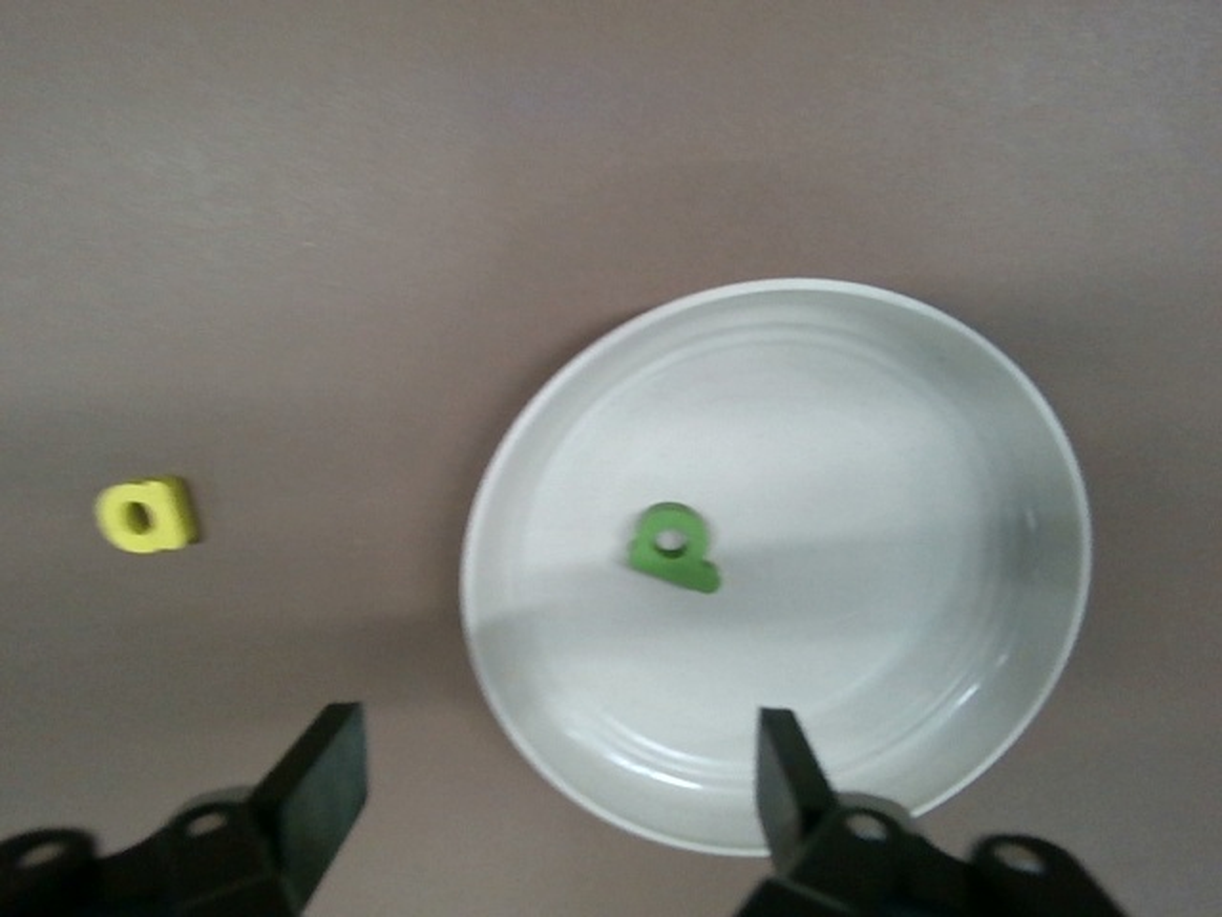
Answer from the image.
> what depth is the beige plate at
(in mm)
226 millimeters
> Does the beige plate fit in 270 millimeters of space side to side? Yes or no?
yes
